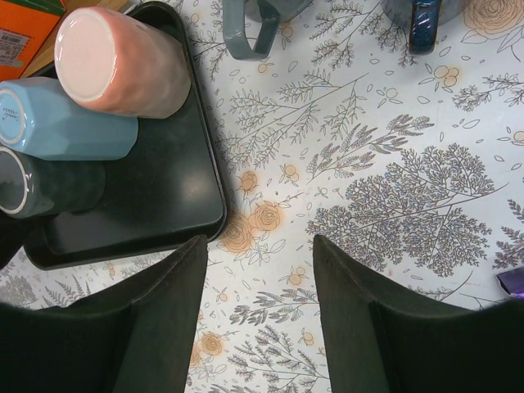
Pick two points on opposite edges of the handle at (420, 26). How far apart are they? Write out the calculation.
Real size: about 1.4 cm
Edges: (411, 26), (436, 28)
Apparent size = sqrt((436 - 411)^2 + (28 - 26)^2) = 25 px
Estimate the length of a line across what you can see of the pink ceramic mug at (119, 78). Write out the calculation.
Real size: about 7.9 cm
Edges: (111, 112), (134, 20)
Apparent size = sqrt((134 - 111)^2 + (112 - 20)^2) = 95 px
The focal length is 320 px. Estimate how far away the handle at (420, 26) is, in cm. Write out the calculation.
Distance from the camera = focal length * real size / apparent size = 320 * 1.4 / 25 = 17.9 cm
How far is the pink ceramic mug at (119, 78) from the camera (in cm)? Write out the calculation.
Distance from the camera = focal length * real size / apparent size = 320 * 7.9 / 95 = 26.6 cm
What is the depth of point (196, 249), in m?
0.126
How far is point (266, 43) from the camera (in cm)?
23.4
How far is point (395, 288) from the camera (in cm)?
8.6
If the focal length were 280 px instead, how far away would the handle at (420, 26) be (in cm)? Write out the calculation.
Distance from the camera = focal length * real size / apparent size = 280 * 1.4 / 25 = 15.7 cm
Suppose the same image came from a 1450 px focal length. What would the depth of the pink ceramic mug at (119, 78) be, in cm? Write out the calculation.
Distance from the camera = focal length * real size / apparent size = 1450 * 7.9 / 95 = 120.6 cm
